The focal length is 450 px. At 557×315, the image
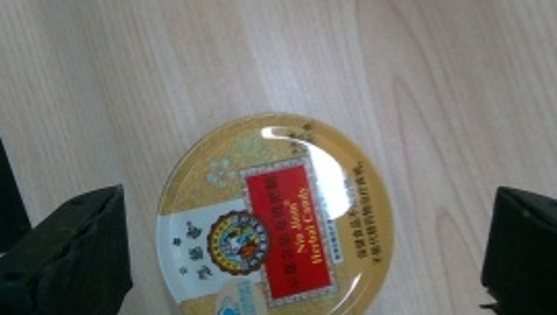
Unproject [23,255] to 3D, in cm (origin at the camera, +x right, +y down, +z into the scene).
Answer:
(-3.9, 1.5, 6.6)

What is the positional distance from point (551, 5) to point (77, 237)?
0.597ft

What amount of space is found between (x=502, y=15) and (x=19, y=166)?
177mm

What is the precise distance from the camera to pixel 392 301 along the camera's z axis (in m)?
0.157

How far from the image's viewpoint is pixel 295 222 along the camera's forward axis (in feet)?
0.433

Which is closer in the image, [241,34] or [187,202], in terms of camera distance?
[187,202]

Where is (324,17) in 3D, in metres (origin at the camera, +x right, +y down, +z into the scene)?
(0.016, -0.049, 0.161)

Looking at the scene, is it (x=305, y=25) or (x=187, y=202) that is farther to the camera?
(x=305, y=25)

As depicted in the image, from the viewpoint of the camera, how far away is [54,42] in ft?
0.486

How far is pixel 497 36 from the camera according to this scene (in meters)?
0.169

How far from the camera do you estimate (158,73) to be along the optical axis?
15.2cm

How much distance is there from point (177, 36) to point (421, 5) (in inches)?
3.45

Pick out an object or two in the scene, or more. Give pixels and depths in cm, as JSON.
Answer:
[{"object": "tin", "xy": [278, 233], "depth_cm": 13.1}]

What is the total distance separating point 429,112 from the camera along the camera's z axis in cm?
16.3

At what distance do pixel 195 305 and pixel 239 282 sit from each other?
0.046 ft

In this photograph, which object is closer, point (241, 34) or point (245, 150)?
point (245, 150)

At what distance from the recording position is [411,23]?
165 mm

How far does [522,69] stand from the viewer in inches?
6.67
